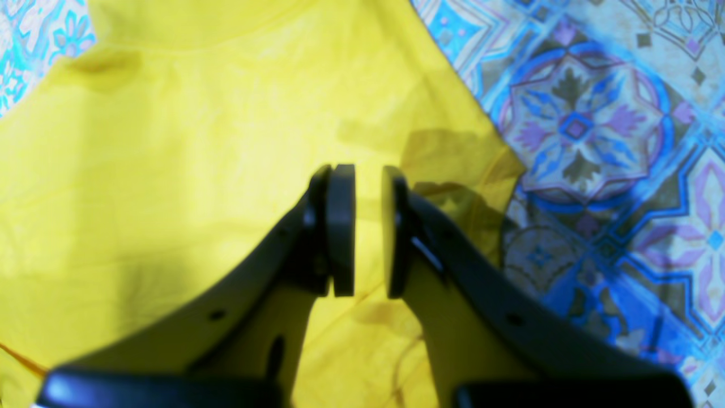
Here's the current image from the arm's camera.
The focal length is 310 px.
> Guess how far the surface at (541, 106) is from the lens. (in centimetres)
That's 17.0 cm.
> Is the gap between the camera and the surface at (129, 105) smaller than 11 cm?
no
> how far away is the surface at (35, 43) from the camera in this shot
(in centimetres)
Approximately 27.1 cm.
